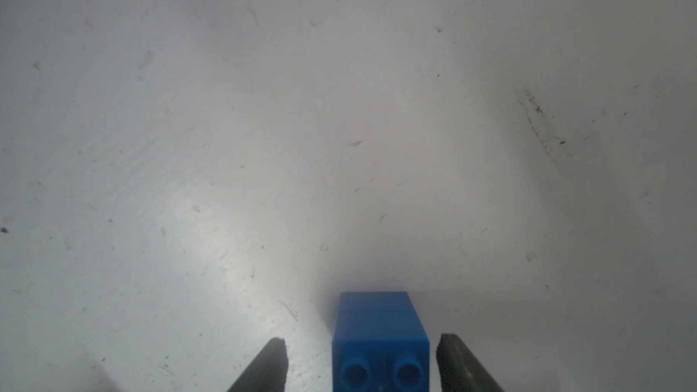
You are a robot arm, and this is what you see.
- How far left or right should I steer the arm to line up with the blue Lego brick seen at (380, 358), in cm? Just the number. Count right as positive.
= 1.0
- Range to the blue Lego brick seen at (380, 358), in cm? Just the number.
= 8.3
